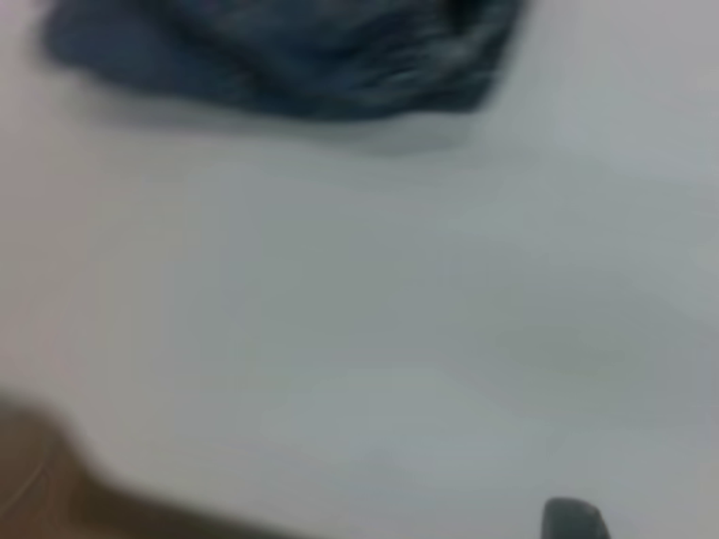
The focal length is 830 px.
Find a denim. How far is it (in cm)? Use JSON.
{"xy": [319, 60], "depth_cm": 40.6}
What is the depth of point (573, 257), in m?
0.414
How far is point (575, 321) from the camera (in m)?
0.403
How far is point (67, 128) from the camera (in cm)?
45.9
